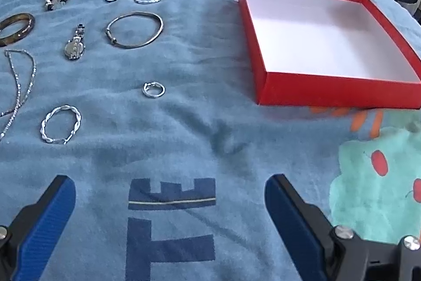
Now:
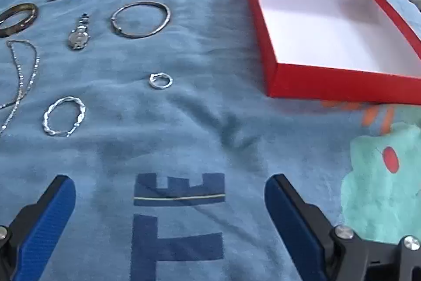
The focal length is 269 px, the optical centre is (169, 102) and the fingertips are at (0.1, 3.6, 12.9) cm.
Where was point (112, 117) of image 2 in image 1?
[107, 125]
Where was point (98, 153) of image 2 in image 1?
[93, 159]
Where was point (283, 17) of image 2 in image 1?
[274, 26]
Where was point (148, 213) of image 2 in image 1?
[142, 216]
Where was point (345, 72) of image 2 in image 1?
[334, 79]
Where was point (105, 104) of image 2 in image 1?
[100, 112]
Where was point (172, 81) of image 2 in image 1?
[165, 89]
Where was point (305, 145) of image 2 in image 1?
[294, 151]
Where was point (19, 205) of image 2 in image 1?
[18, 207]
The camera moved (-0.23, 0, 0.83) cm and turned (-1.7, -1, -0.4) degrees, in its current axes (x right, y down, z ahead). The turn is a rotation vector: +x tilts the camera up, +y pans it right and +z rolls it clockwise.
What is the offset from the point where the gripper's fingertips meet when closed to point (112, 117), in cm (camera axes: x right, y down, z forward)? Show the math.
Match in image 1: (107, 125)
Lens distortion: small
With the camera's turn undone = (107, 125) rotated by (1.7, 1, 0.4) degrees = (112, 116)
Parallax in y = 116 - 117 = -1 px, too small to triangulate
Depth ≈ 21.2 cm
Right of the camera = (x - centre x) · depth / focal length = (112 - 169) · 21.2 / 269 = -4.5 cm
Down from the camera = (y - centre y) · depth / focal length = (117 - 102) · 21.2 / 269 = 1.2 cm
Offset = (right, down, depth) - fingertips = (-4.5, 1.2, 21.2) - (0.1, 3.6, 12.9) = (-4.6, -2.4, 8.3) cm
Between the fingers? no
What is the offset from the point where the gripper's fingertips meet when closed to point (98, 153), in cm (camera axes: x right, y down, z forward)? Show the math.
Match in image 1: (93, 159)
Lens distortion: small
With the camera's turn undone = (93, 159) rotated by (1.7, 1, 0.4) degrees = (98, 150)
Parallax in y = 150 - 153 = -3 px, too small to triangulate
Depth ≈ 19.2 cm
Right of the camera ≈ -5.3 cm
Down from the camera ≈ 3.8 cm
Offset = (right, down, depth) - fingertips = (-5.3, 3.8, 19.2) - (0.1, 3.6, 12.9) = (-5.4, 0.2, 6.3) cm
Between the fingers? no
